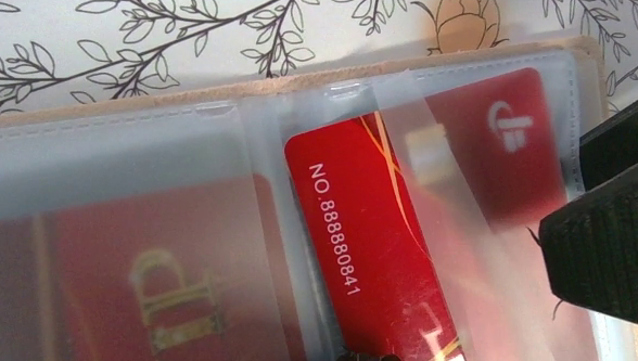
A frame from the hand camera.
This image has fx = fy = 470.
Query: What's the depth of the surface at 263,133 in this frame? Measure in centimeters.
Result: The camera is 8.8cm from the surface at 263,133.
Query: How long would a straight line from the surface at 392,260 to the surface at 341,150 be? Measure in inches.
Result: Around 0.9in.
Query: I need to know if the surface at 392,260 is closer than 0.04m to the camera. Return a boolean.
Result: False
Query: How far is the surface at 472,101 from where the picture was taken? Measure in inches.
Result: That's 3.7in.
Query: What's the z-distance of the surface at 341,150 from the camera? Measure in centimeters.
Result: Maybe 8.9cm.
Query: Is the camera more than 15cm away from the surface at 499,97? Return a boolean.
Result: False
